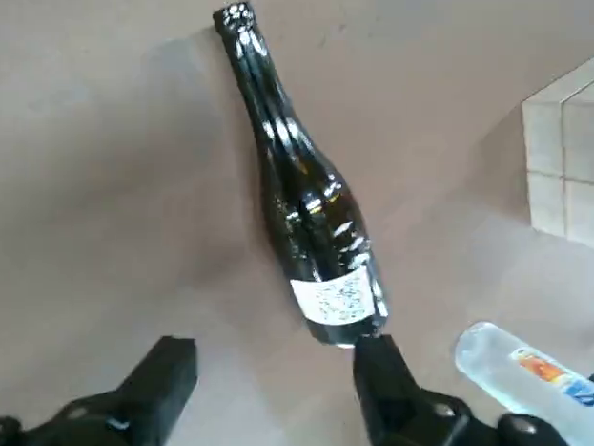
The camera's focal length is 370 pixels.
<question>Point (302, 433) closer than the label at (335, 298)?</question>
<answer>No</answer>
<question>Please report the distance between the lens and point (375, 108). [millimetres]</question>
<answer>About 367 mm.</answer>
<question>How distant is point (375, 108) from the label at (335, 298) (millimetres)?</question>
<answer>Around 192 mm.</answer>
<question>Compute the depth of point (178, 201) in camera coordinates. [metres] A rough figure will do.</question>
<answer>About 0.31 m.</answer>
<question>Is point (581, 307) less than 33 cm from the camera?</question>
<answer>No</answer>
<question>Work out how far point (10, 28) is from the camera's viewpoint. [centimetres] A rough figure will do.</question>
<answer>It's roughly 23 cm from the lens.</answer>
